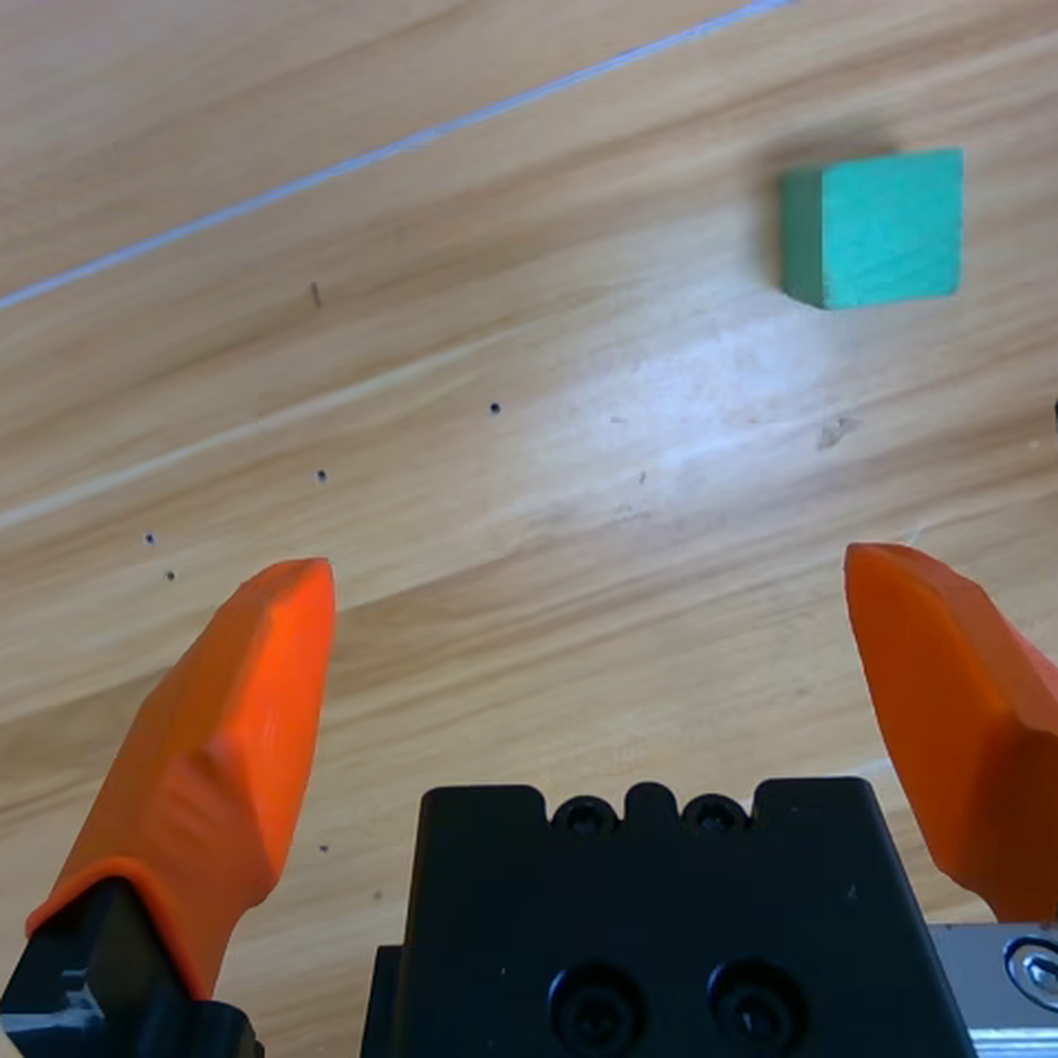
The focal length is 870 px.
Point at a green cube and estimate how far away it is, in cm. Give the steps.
Pixel: (871, 225)
Edges: (784, 232), (962, 227)
Span in pixels = sqrt((962 - 784)**2 + (232 - 227)**2) = 178 px
Actual span ~ 5.2 cm
Depth = focal length * actual span / span in pixels = 870 * 5.2 / 178 = 25.4 cm
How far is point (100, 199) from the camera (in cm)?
27.7
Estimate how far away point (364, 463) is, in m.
0.311
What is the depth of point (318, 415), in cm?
30.4
